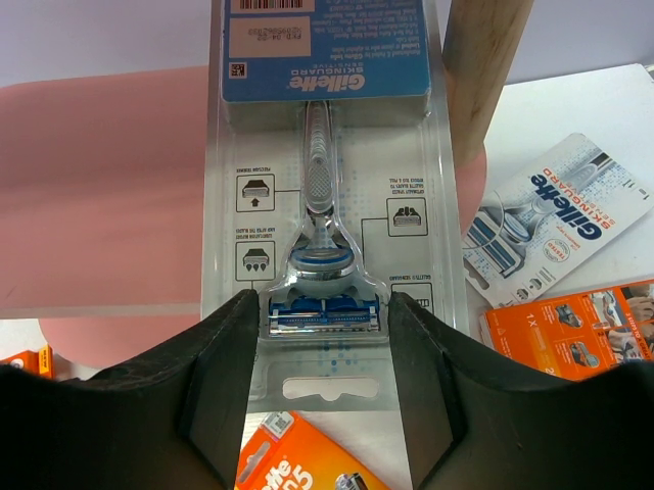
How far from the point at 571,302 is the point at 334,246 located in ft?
0.893

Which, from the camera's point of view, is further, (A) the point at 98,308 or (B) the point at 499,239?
(B) the point at 499,239

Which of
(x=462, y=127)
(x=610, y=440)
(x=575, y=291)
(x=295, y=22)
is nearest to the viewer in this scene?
(x=610, y=440)

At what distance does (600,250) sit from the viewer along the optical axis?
14.90 inches

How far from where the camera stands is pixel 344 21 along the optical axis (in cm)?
16.5

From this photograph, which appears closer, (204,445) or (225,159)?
(204,445)

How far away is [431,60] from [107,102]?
21.6 cm

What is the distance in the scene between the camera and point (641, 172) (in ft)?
1.384

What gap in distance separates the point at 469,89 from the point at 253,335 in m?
0.138

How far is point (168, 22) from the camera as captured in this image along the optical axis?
1.266ft

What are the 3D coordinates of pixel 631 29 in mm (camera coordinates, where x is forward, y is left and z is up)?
(446, -342, 240)

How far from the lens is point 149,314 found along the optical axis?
207 millimetres

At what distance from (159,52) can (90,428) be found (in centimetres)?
44.6

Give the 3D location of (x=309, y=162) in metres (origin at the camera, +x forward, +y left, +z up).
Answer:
(0.162, 0.006, 0.033)

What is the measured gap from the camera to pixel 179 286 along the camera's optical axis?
202mm

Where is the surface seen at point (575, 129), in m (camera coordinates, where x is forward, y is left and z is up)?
(0.457, -0.288, 0.131)

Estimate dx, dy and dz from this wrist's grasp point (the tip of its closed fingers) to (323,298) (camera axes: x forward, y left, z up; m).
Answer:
(0.002, -0.002, -0.002)

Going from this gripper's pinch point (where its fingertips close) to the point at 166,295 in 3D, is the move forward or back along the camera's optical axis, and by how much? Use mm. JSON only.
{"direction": "forward", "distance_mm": 51}

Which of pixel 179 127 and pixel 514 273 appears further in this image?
pixel 514 273

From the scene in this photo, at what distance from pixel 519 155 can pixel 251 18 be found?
37.2cm

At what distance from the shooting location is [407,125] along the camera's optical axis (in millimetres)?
174

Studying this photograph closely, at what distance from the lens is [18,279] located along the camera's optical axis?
21.3cm

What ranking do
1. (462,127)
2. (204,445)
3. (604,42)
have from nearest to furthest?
(204,445) → (462,127) → (604,42)

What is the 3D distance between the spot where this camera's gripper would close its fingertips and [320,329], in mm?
13

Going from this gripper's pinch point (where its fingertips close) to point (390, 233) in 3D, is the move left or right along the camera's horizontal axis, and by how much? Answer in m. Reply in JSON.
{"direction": "right", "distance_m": 0.030}

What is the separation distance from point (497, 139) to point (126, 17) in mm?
406

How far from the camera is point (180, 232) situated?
217 mm
